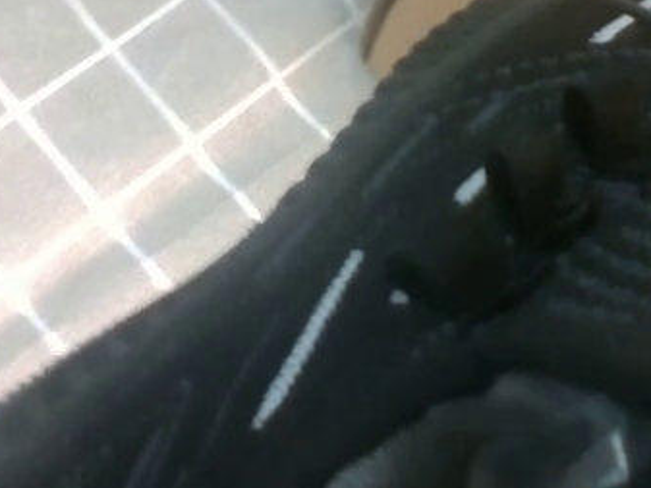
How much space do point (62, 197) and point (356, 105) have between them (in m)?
0.111

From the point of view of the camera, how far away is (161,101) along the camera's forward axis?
42.5cm

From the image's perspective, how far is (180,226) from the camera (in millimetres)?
415

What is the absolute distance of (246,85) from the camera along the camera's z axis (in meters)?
0.430

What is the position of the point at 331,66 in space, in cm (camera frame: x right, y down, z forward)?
(0.2, -6.7, 43.5)

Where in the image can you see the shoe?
[543, 213]

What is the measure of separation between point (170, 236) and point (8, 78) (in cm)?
8.2

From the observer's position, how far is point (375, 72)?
42.7 centimetres

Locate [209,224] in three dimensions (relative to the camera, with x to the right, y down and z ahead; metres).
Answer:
(-0.041, -0.007, 0.417)

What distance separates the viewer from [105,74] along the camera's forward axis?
1.395ft

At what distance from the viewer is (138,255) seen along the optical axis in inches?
16.19

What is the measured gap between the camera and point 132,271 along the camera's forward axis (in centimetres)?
41.0

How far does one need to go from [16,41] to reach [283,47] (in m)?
0.096

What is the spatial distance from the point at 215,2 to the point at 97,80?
0.053 meters

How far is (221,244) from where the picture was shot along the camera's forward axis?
41.6cm
